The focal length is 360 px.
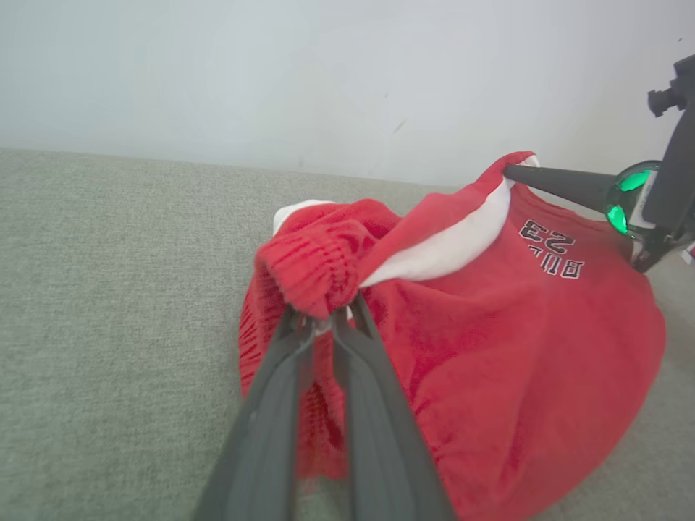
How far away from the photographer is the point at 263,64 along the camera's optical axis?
35.7 cm

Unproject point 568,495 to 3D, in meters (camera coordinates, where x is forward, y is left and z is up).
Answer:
(0.144, -0.087, -0.093)

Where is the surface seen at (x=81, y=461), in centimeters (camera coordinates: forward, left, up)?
(10.4, 8.4, -6.4)

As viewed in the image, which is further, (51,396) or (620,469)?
(620,469)

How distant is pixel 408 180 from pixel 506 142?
0.152 metres

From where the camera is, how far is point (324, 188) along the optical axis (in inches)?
11.21

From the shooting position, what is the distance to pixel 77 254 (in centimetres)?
16.1

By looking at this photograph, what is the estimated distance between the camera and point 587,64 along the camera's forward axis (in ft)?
1.553

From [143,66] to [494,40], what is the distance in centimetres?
38.9

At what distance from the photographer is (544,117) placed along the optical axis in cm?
51.3

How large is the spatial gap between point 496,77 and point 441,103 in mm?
75

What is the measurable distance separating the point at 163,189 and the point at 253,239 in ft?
0.252

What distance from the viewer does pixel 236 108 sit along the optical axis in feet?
1.243

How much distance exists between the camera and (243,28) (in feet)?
1.079

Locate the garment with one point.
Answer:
[507,361]

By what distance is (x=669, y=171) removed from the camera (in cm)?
19.1

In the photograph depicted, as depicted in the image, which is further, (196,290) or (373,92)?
(373,92)

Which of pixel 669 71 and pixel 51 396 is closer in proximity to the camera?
pixel 51 396
